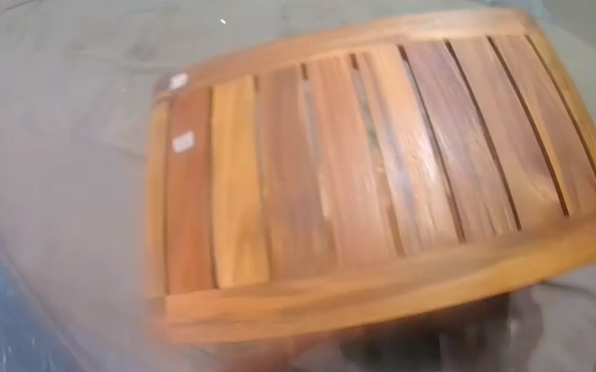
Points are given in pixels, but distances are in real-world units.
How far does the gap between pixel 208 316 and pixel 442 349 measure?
51.8 cm

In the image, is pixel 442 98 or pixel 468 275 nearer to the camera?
pixel 468 275

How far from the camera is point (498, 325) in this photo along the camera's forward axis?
58.3 cm

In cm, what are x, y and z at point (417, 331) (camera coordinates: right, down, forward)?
(22.3, 27.8, 61.0)

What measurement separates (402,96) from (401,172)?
0.08 m

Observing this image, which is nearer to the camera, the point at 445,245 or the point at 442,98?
the point at 445,245

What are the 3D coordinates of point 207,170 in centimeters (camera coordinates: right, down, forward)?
(-8.6, -1.5, 33.1)

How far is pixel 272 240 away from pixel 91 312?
74.7 centimetres

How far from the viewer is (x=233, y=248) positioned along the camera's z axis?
29.6 centimetres

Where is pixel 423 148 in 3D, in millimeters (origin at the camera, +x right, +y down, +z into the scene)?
(107, -33, 292)

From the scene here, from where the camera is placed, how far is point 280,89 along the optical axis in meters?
0.35

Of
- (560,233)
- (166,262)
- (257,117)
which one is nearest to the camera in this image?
(560,233)

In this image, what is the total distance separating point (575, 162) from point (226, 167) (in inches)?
12.86

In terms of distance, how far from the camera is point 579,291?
536mm

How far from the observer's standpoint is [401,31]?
34.8 centimetres

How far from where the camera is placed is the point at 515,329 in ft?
1.86

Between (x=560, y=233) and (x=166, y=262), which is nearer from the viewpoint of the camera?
(x=560, y=233)

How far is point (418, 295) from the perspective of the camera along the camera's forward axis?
249 millimetres

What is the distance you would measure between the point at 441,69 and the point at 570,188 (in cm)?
16.9

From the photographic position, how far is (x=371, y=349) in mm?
614

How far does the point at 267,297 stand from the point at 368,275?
82mm

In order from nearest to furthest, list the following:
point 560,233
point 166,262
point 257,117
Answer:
point 560,233
point 166,262
point 257,117

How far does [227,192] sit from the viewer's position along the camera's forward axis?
0.32 meters
